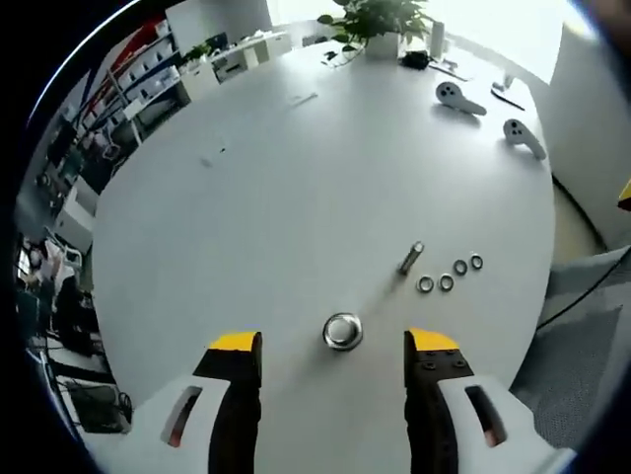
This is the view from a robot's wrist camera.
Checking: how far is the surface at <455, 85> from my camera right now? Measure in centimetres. 31.1
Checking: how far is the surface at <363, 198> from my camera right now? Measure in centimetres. 25.7
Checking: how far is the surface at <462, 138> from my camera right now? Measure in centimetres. 30.4
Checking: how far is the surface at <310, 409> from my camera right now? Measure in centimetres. 15.7
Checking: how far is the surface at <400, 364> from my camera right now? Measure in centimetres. 16.9
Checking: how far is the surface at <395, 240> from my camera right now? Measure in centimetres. 22.8
